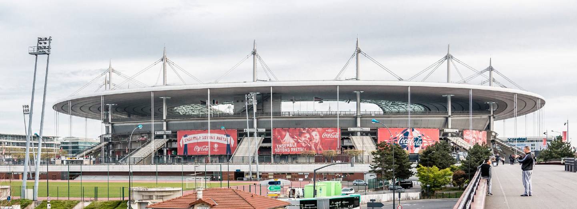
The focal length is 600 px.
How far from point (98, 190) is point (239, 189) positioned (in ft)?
84.4

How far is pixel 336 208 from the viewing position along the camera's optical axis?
54469 mm

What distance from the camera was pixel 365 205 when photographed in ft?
198

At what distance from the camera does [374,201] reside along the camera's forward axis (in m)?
59.8

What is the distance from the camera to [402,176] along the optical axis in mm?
76812

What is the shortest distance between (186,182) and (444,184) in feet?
101

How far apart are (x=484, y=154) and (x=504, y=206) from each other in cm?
5915

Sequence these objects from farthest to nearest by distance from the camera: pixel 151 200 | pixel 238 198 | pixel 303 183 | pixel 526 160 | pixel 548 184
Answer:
pixel 303 183, pixel 151 200, pixel 238 198, pixel 548 184, pixel 526 160

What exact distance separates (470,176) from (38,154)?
4731 centimetres

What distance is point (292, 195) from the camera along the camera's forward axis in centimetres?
5744

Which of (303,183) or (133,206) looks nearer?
(133,206)

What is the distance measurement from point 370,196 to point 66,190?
1337 inches

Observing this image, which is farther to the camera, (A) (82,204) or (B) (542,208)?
(A) (82,204)

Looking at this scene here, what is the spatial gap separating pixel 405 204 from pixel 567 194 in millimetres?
38350

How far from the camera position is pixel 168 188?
176ft

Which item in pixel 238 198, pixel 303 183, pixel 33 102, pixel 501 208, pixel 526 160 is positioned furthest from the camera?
pixel 303 183

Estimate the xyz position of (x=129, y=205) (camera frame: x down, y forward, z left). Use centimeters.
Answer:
(827, 4947, 1304)

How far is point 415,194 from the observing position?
224ft

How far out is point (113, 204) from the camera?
54406 mm

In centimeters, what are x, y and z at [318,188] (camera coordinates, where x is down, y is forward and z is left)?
(809, 5781, -290)

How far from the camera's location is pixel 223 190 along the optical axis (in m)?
45.1

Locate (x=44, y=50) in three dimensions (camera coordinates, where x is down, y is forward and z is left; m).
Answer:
(-5.55, 61.97, 25.05)

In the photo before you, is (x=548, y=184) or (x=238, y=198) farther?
(x=238, y=198)
